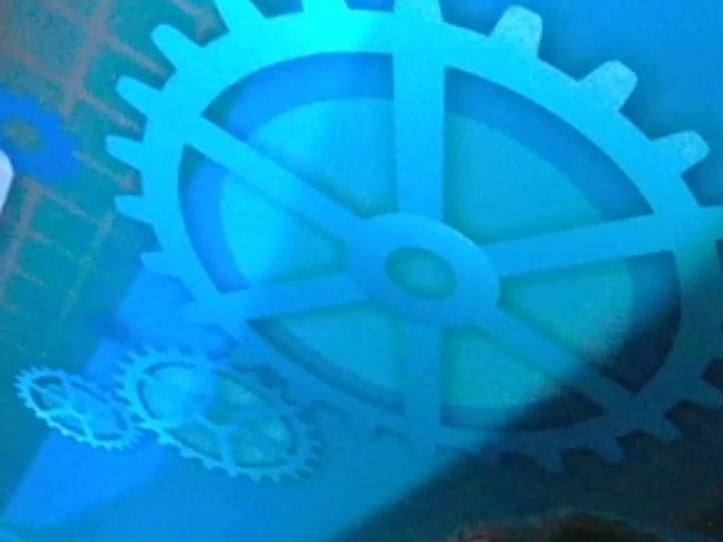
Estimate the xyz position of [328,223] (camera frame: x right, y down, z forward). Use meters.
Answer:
(-0.013, -0.020, 0.423)

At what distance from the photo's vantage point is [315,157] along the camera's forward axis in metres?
0.397

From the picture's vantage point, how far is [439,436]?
510 mm

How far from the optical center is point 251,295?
48.0 centimetres

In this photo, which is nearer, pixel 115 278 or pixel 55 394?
pixel 115 278

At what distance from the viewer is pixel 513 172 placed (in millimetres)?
362

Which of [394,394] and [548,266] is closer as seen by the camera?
[548,266]

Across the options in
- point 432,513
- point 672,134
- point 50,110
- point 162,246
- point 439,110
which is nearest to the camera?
point 672,134

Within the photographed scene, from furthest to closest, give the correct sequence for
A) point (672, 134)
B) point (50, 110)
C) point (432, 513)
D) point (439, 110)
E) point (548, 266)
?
point (432, 513) > point (50, 110) > point (548, 266) > point (439, 110) > point (672, 134)

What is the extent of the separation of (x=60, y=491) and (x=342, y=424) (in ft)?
0.940

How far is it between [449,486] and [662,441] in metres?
0.140

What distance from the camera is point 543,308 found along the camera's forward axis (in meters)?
0.412

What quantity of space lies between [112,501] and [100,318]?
21.7 centimetres

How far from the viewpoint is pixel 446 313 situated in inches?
17.17

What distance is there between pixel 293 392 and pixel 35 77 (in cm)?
20.4

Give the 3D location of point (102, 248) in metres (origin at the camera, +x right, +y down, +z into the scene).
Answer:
(-0.123, -0.011, 0.496)

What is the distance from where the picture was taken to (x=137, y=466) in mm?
657

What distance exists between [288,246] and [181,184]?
0.053 metres

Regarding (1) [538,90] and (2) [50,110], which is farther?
(2) [50,110]

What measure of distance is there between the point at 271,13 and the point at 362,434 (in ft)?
0.852

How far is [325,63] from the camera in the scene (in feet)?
1.180

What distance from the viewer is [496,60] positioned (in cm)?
33.0

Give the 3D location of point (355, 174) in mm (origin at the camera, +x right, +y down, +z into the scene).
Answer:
(-2, -39, 395)
